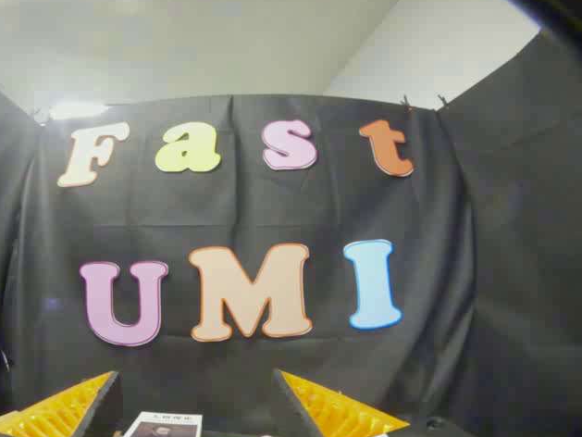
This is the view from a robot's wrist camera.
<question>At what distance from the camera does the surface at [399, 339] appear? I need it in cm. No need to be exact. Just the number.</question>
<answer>85</answer>
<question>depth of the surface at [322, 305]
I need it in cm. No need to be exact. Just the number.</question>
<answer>89</answer>
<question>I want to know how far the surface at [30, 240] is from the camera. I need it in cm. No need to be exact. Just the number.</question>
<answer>81</answer>
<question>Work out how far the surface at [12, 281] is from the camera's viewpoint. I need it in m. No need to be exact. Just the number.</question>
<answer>0.71</answer>
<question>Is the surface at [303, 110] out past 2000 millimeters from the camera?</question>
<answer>No</answer>
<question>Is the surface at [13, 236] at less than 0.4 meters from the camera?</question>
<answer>No</answer>
